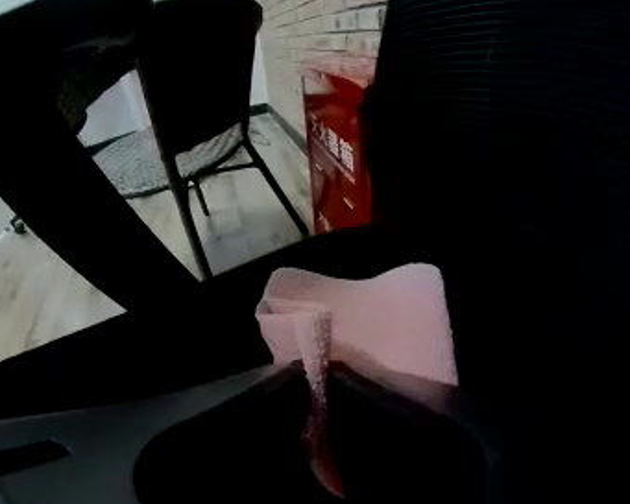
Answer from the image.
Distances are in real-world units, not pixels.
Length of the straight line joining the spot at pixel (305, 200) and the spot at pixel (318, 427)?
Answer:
1.096 metres
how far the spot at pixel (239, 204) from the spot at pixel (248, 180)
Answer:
0.211 metres
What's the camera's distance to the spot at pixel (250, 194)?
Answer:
1.235 metres
